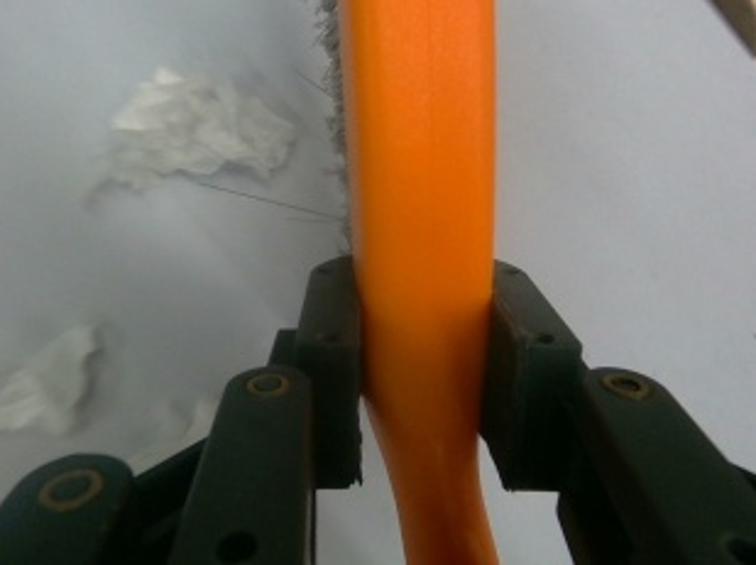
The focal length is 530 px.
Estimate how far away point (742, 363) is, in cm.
18.6
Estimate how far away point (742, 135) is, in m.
0.191
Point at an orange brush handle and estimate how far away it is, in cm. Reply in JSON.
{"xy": [414, 23], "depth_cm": 7.7}
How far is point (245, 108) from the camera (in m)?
0.167
